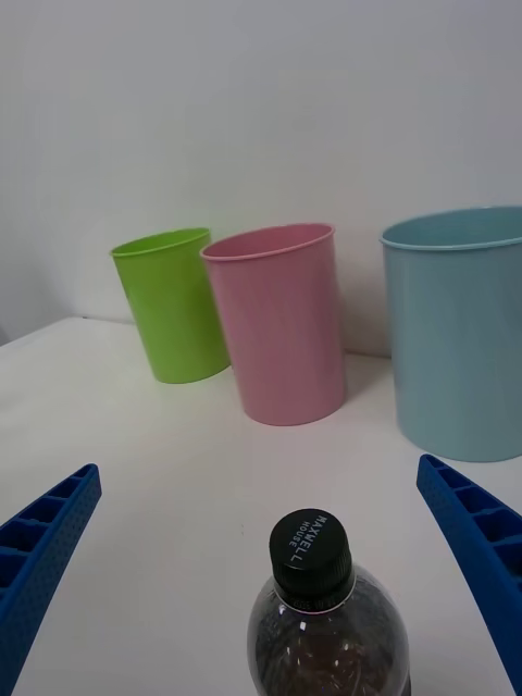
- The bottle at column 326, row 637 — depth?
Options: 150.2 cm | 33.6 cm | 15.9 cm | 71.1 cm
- 15.9 cm
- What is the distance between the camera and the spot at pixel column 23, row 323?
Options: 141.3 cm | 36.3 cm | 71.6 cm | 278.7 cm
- 141.3 cm
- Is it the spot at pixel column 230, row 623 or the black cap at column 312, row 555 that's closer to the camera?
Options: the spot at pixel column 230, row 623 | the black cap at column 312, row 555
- the black cap at column 312, row 555
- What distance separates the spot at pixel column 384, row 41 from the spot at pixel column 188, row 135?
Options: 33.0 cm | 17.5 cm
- 33.0 cm
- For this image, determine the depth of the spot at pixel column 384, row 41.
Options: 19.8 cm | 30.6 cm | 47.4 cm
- 47.4 cm
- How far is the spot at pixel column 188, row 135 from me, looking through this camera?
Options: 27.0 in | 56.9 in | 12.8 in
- 27.0 in
